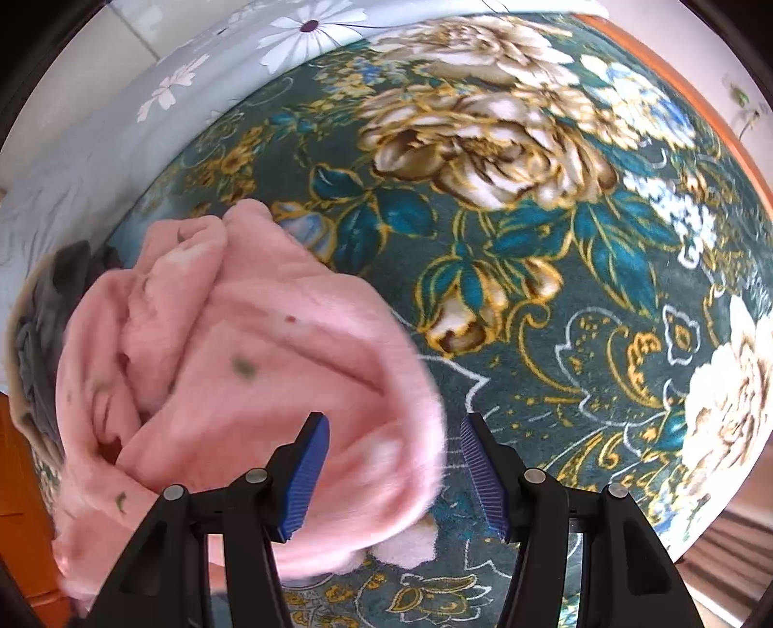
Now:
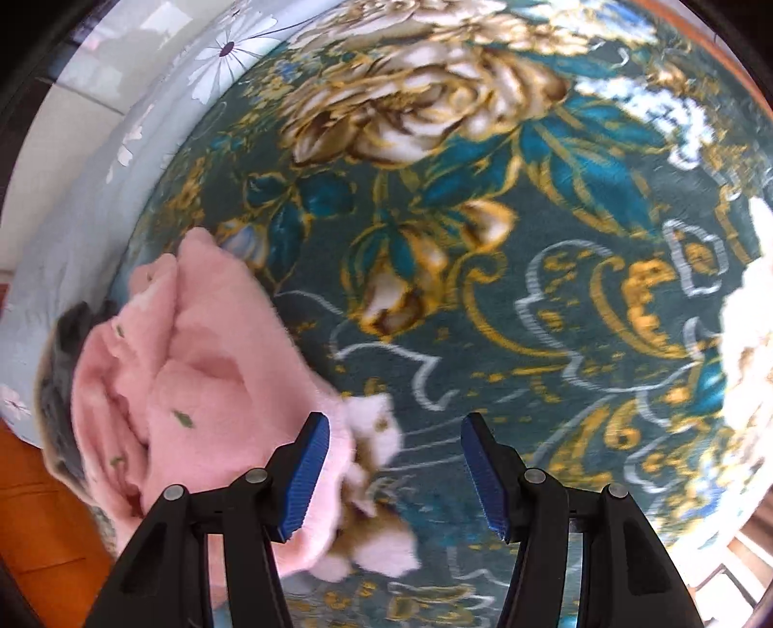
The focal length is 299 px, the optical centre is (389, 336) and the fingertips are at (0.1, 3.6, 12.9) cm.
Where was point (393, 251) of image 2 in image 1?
[465, 283]
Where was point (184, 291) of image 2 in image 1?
[231, 261]
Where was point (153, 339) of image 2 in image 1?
[185, 303]
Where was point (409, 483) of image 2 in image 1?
[443, 481]
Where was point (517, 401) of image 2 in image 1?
[542, 421]
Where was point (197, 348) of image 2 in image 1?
[246, 325]
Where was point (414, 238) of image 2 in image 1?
[484, 277]
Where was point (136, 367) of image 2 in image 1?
[154, 329]
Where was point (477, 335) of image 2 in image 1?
[522, 366]
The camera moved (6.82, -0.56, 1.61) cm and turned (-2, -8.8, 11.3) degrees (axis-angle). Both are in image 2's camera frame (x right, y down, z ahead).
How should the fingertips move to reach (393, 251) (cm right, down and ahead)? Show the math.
Match in image 1: (465, 283)
Lens distortion: small
With the camera's turn undone = (465, 283) rotated by (2, 8.8, -11.3) degrees = (503, 250)
Parallax in x = 503 - 393 = 110 px
Pixels from centre = 503 - 389 = 114 px
Depth = (focal length * move right - pixels from centre * move ahead) / parallax = (299 * 6.82 - 114 * 1.61) / 110 = (2039.18 - 183.54) / 110 = 1855.64 / 110 = 16.9 cm
Right of the camera = (x - centre x) * depth / focal length = (393 - 389) * 16.9 / 299 = 0.2 cm
Down from the camera = (y - centre y) * depth / focal length = (251 - 336) * 16.9 / 299 = -4.8 cm
From the fingertips = (right, down, depth) - fingertips = (0.2, -4.8, 16.9) - (0.1, 3.6, 12.9) = (0.1, -8.4, 4.0) cm
Between the fingers? no
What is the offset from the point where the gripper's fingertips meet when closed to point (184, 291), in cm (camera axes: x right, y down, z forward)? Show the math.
Match in image 1: (231, 261)
Lens distortion: too large to triangulate
Depth by eye ~ 19.3 cm
Right of the camera ~ -16.2 cm
Down from the camera ~ -3.6 cm
From the fingertips = (right, down, depth) - fingertips = (-16.2, -3.6, 19.3) - (0.1, 3.6, 12.9) = (-16.3, -7.2, 6.4) cm
Between the fingers? no
